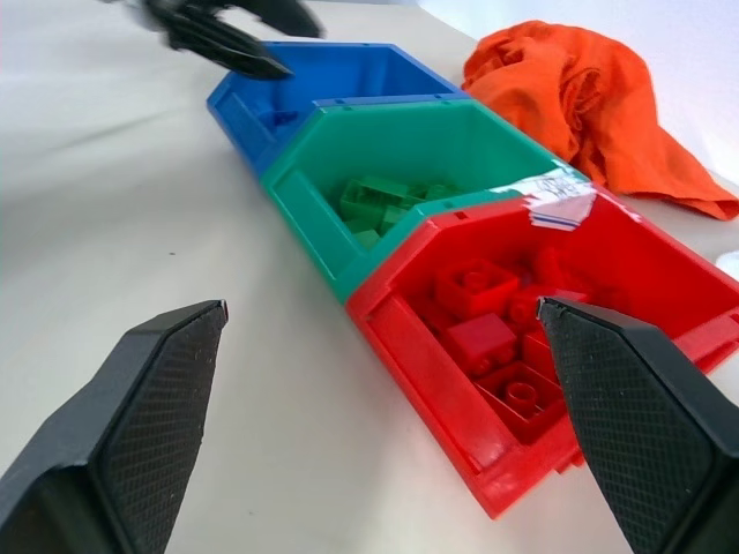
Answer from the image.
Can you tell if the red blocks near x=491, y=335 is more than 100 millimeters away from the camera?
Yes.

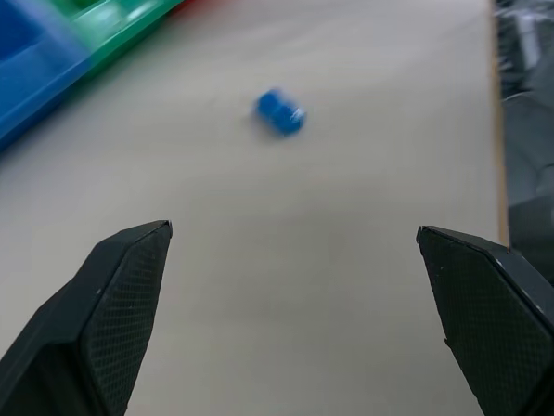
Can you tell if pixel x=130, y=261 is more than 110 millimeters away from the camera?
No.

